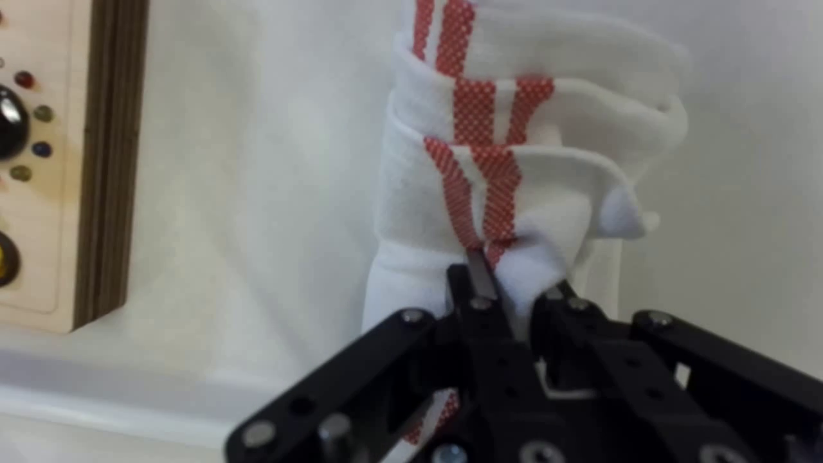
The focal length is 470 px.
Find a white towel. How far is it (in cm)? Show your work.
Position in the image: (412, 213)
Endpoints: (381, 160), (634, 188)
Size in pixels = √((634 − 381)² + (188 − 160)²) = 255 px
Actual size ≈ 7.7 cm
Distance from the camera = focal length × actual size ÷ size in pixels = 470 × 7.7 ÷ 255 = 14.2 cm
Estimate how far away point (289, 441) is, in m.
0.081
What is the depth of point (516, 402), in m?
0.086
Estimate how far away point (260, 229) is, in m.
0.194
